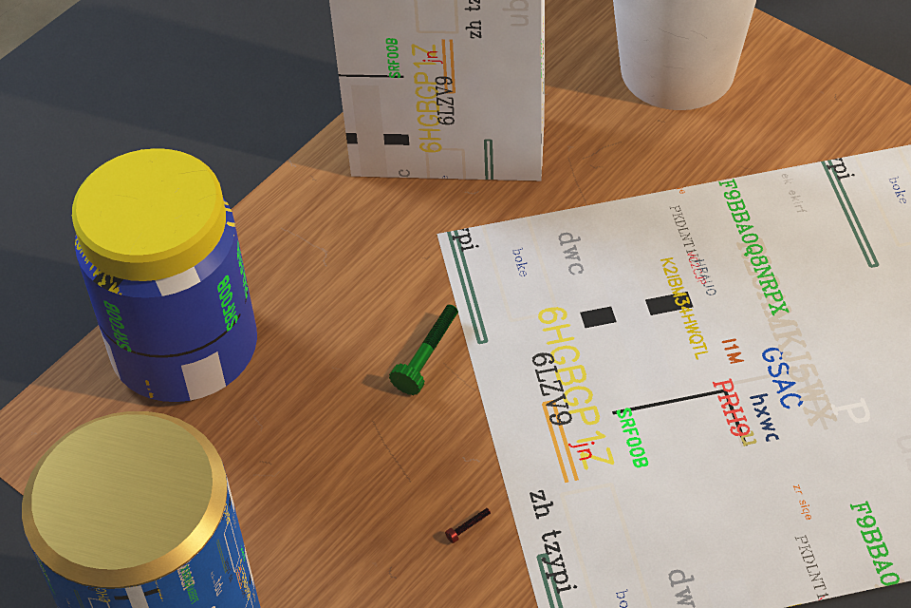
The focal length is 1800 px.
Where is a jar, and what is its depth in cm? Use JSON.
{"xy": [164, 274], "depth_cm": 67.7}
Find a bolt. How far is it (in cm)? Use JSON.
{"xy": [411, 372], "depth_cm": 73.2}
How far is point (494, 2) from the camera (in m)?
0.726
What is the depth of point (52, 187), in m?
0.821
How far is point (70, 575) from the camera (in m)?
0.561
